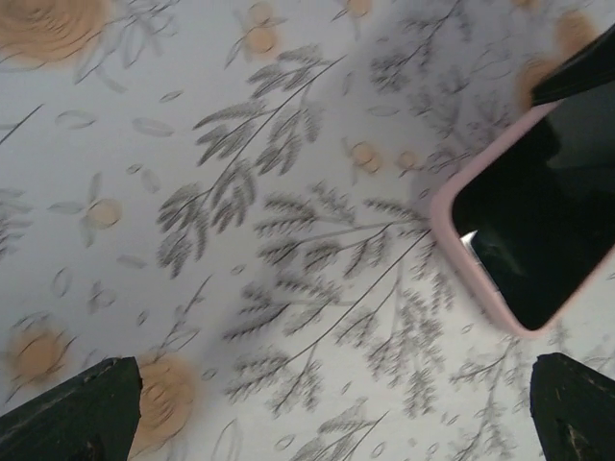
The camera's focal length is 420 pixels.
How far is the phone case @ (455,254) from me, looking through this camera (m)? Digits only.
0.167

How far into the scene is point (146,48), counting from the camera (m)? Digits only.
0.153

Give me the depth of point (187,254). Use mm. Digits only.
149

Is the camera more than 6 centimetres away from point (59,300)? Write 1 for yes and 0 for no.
1

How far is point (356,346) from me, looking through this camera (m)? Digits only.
0.160

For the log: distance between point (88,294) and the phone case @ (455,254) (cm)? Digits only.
13.5

